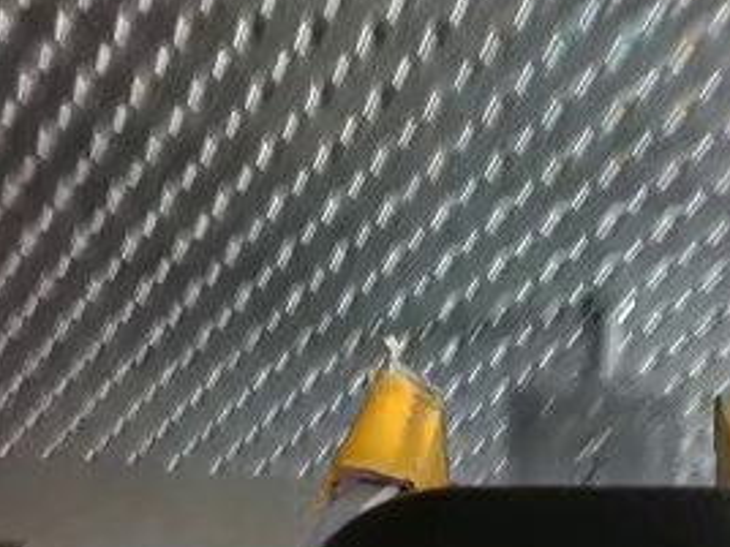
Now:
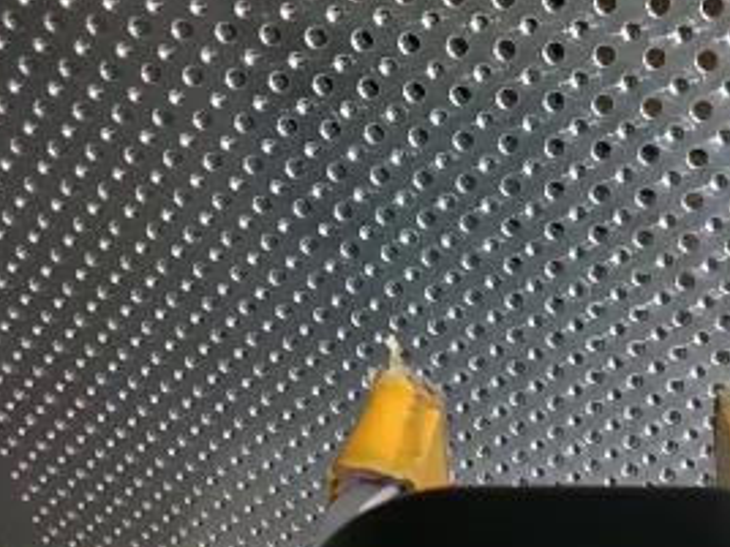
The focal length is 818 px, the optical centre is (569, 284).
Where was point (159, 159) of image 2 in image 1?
out of view
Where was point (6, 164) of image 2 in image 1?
out of view
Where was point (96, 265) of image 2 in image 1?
out of view
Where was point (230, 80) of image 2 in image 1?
out of view
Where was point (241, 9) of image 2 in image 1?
out of view
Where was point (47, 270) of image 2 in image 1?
out of view
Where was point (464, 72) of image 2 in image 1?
out of view
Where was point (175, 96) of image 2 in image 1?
out of view
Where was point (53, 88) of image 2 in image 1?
out of view
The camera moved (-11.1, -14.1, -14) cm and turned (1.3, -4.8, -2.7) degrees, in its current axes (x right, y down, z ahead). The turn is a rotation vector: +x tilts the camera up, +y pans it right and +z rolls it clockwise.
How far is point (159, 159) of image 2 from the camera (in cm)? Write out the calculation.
In image 1: out of view, so can't triangulate
Depth by eye ≈ 38.4 cm
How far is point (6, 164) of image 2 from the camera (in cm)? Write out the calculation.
In image 1: out of view, so can't triangulate
Depth by eye ≈ 40.3 cm
